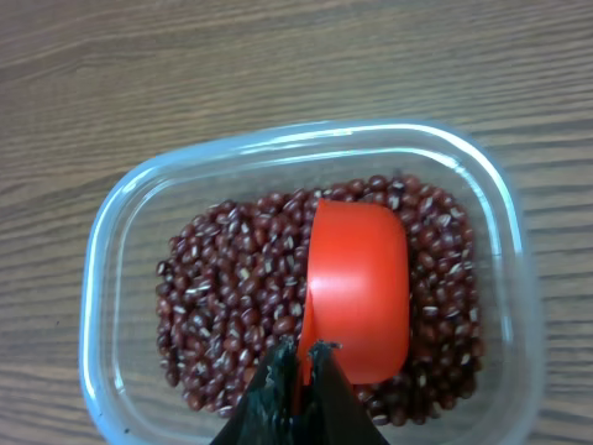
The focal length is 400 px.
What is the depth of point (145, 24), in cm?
27.4
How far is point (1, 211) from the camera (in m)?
0.28
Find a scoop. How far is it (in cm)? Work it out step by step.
Pixel: (356, 317)
Edge pixels: (307, 287), (408, 299)
Size in pixels = √((408 - 307)² + (299 - 287)²) = 102 px
Physical size ≈ 3.1 cm
Distance = focal length · physical size / size in pixels = 400 · 3.1 / 102 = 12.2 cm
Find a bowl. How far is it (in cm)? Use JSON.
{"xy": [309, 155], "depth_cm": 14.8}
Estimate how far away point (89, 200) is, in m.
0.26
